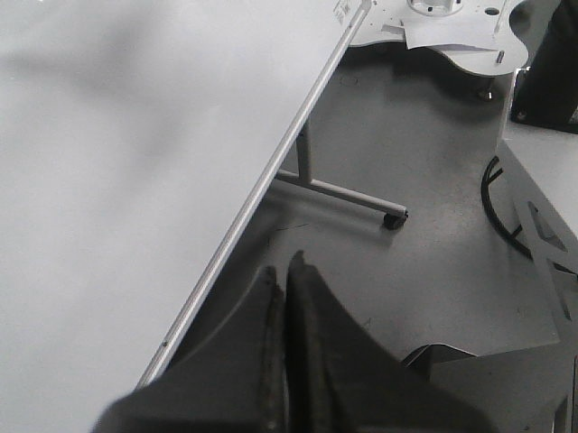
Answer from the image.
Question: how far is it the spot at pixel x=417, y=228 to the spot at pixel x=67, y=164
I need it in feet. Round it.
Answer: 4 ft.

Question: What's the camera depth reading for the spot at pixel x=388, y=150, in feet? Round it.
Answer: 5 ft.

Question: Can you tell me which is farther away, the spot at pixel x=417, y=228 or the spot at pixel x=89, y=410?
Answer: The spot at pixel x=417, y=228.

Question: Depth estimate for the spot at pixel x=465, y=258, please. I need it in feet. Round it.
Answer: 4 ft.

